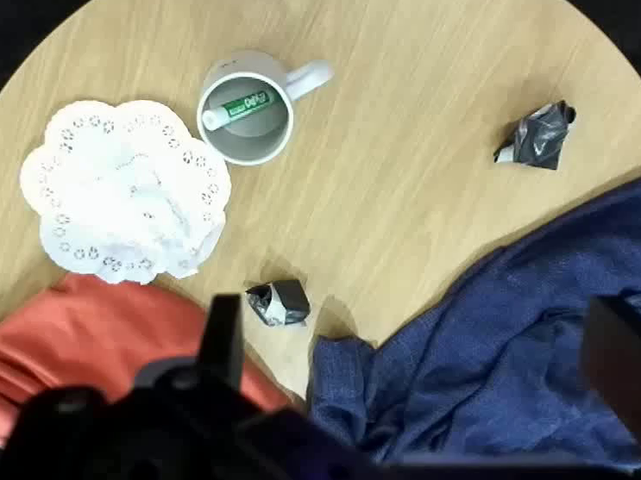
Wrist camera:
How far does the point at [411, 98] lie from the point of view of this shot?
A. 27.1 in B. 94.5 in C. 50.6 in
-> A.
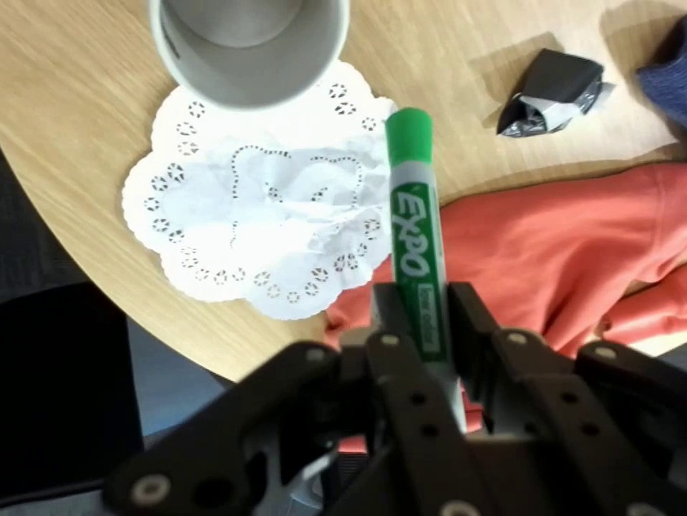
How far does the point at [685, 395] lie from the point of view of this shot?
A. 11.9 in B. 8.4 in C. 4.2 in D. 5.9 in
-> C.
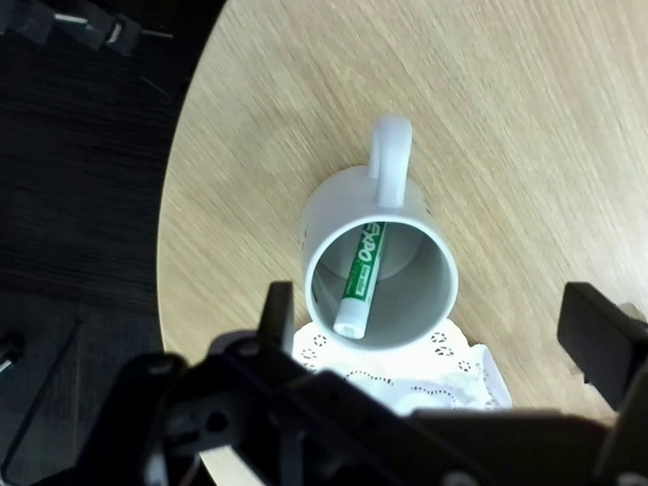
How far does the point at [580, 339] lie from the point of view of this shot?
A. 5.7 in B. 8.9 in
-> A.
